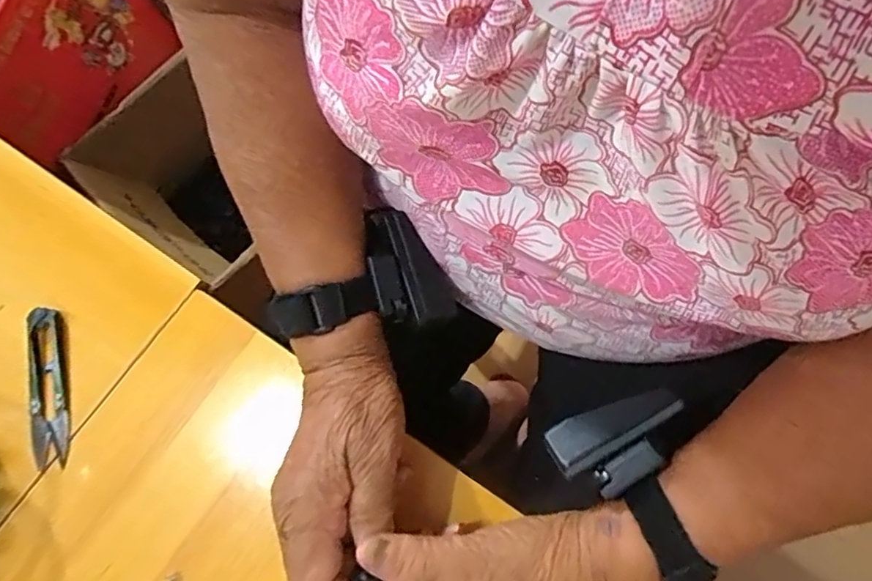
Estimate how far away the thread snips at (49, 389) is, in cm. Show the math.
Opposite edges: (36, 307), (45, 470)
Real span ≈ 10.5 cm
Span in the image = √((45 − 36)² + (470 − 307)²) = 163 px
Focal length ≈ 580 px
Distance from the camera = focal length × real span ÷ span in the image = 580 × 10.5 ÷ 163 = 37.4 cm
